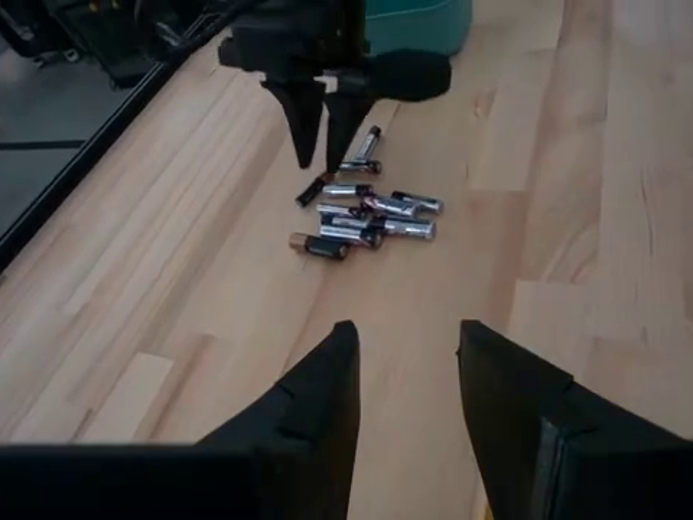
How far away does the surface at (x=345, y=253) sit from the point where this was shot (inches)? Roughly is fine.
About 14 in
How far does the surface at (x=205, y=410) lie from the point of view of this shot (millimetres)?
About 316 mm
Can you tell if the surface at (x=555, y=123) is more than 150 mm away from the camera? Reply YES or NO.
YES
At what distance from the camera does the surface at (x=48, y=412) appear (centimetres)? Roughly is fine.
About 36 cm
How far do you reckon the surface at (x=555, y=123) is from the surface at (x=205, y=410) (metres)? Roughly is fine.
About 0.34 m
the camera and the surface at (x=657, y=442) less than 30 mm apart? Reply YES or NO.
NO
